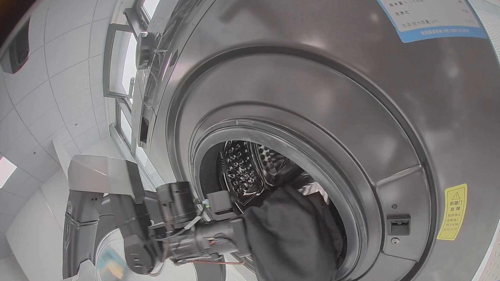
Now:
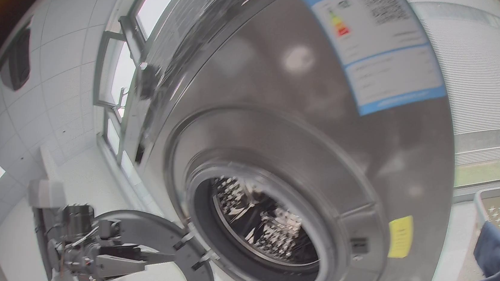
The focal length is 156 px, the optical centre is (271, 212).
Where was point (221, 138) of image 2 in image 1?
[229, 94]
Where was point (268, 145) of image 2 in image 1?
[285, 93]
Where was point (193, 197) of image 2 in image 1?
[199, 170]
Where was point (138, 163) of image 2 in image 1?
[144, 142]
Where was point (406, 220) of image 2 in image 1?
[461, 190]
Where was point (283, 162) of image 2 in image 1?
[304, 113]
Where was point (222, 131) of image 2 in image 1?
[230, 85]
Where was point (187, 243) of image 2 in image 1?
hidden
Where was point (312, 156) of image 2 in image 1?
[343, 101]
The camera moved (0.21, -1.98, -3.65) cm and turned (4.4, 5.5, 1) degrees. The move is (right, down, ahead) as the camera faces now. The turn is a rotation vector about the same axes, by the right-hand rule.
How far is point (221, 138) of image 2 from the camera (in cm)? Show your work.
Match in image 1: (229, 94)
Lens distortion: too large to triangulate
Depth ≈ 17.4 cm
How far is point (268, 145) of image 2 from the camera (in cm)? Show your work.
Match in image 1: (285, 93)
Lens distortion: too large to triangulate
Depth ≈ 15.2 cm
